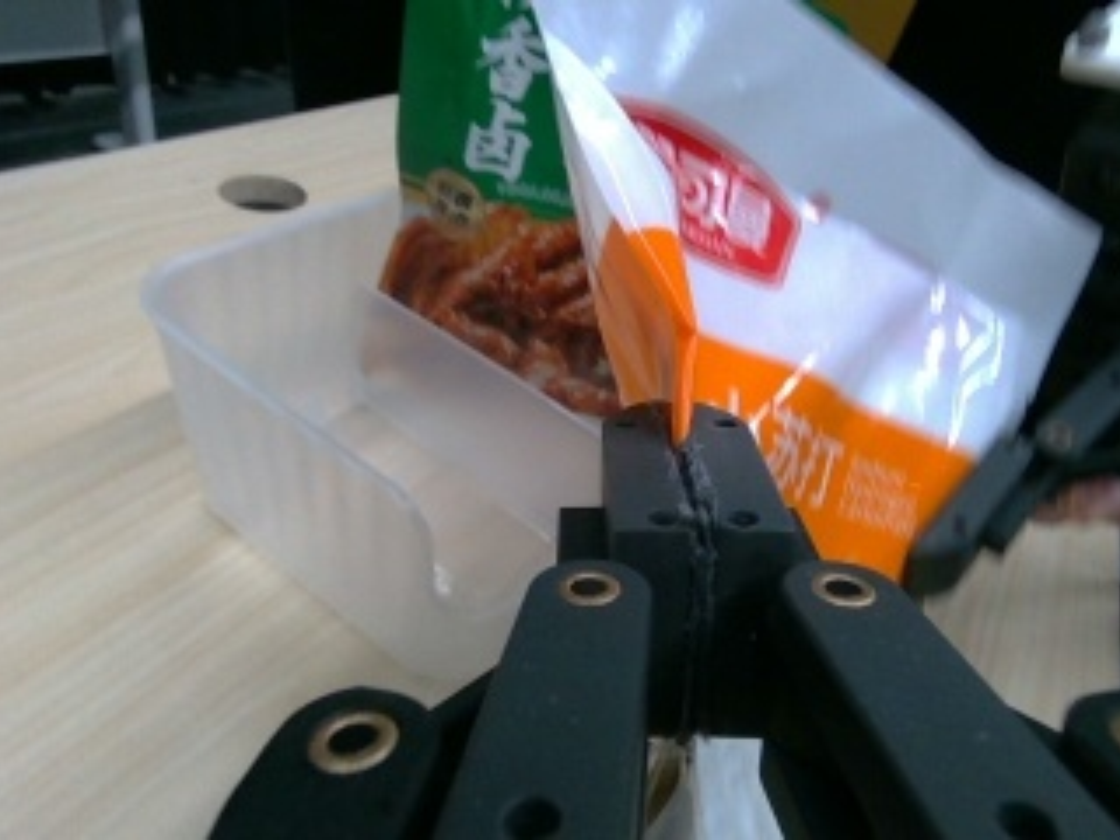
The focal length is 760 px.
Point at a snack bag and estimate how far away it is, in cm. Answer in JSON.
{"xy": [834, 295], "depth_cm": 16.4}
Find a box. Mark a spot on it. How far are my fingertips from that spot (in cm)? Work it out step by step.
Where the fingertips would meet: pixel (666, 470), depth ~ 11.4 cm
Box: pixel (330, 383), depth ~ 31.7 cm
Forward = object depth - fingertip depth = 31.7 - 11.4 = 20.3 cm
Right of the fingertips ~ -12.3 cm
Down from the fingertips ~ -2.3 cm
Straight-line distance = sqrt(forward**2 + right**2 + down**2) = sqrt(20.3**2 + (-12.3)**2 + (-2.3)**2) = 23.8 cm
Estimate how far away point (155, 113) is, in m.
1.98
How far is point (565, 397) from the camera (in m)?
0.29
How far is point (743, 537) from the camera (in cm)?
8.0
